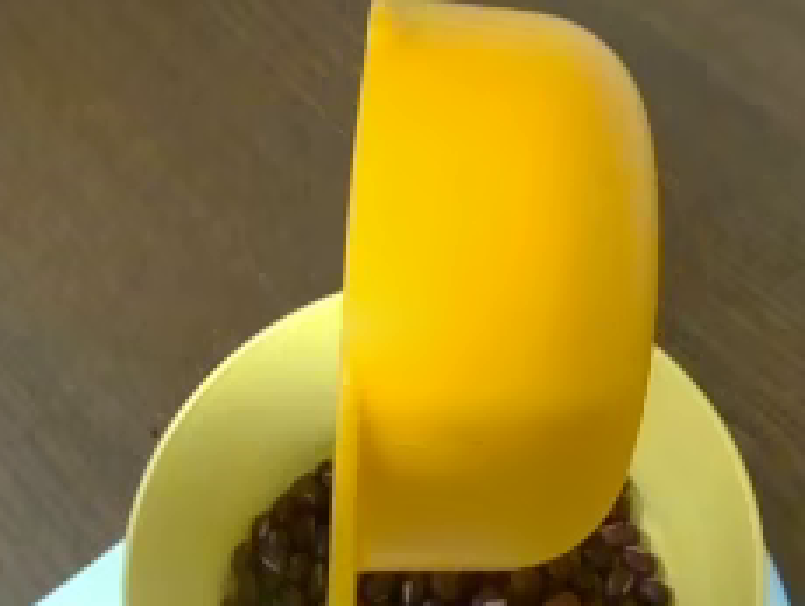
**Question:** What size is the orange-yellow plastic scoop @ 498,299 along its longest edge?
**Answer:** 5.4 centimeters.

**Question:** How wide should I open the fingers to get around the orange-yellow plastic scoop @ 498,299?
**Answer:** 2.9 centimeters.

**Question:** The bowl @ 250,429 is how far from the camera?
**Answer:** 24.8 centimeters.

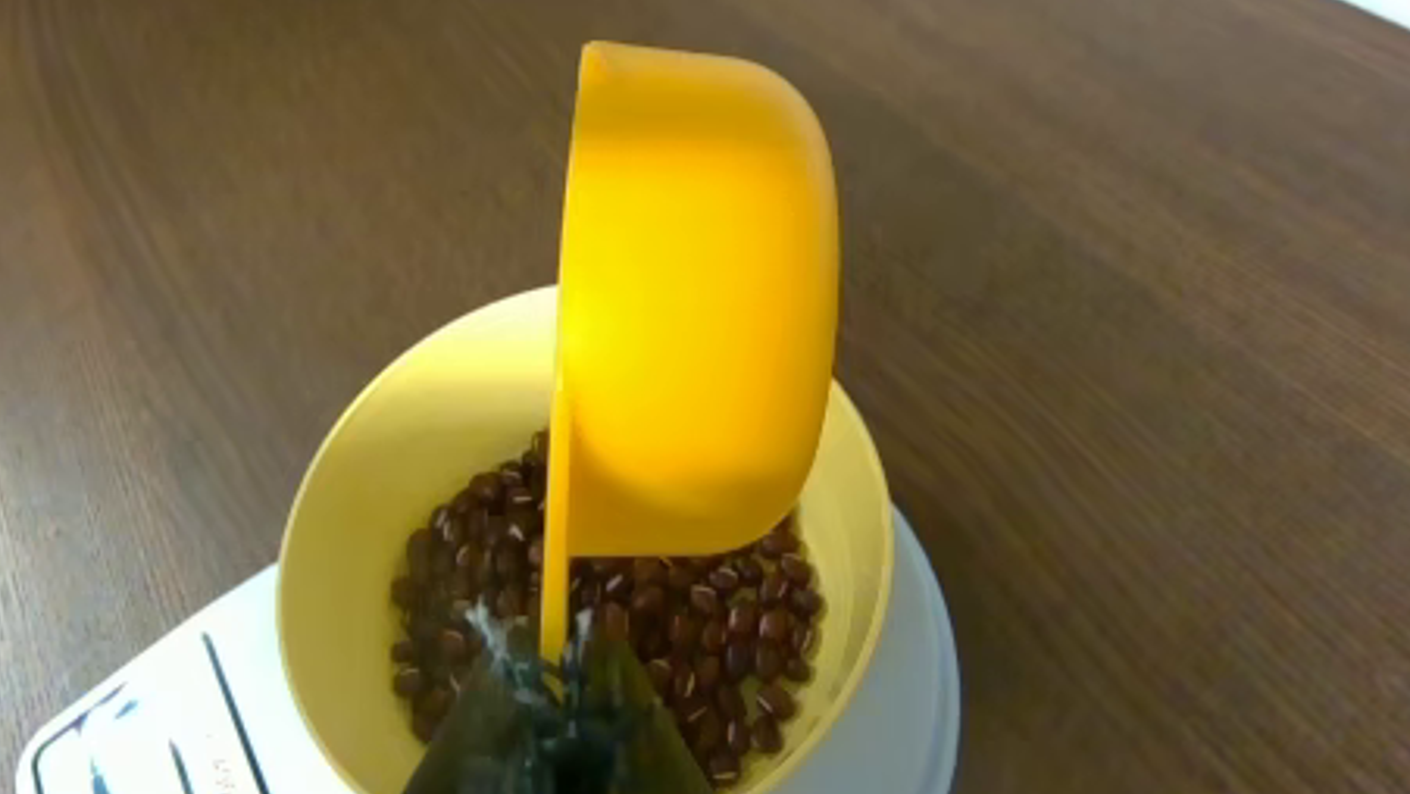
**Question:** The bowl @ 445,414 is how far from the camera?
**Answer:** 23.7 centimeters.

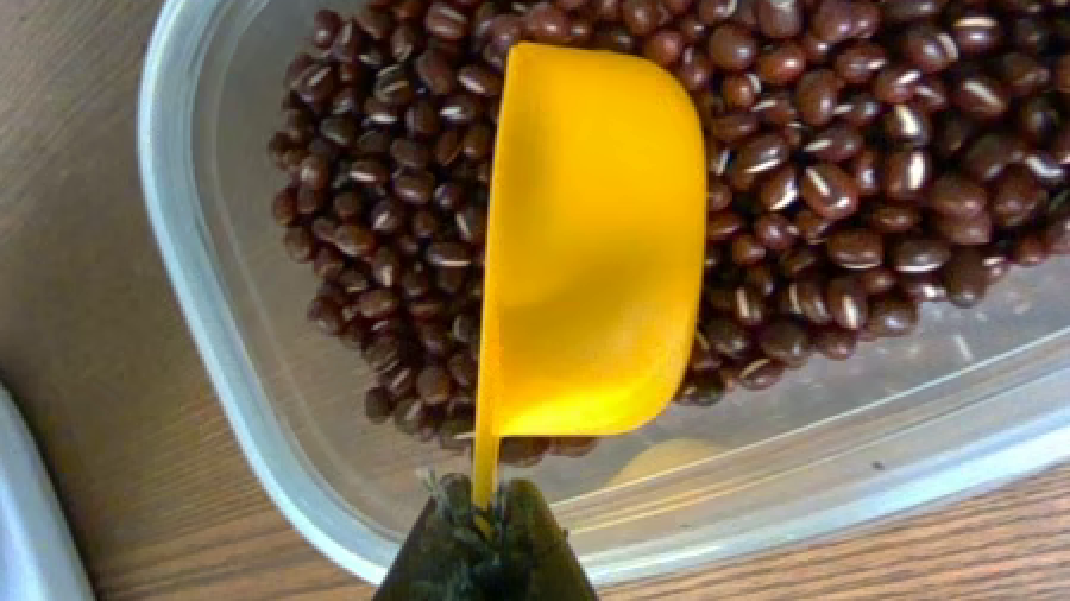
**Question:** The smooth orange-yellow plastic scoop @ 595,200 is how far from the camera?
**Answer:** 10.0 centimeters.

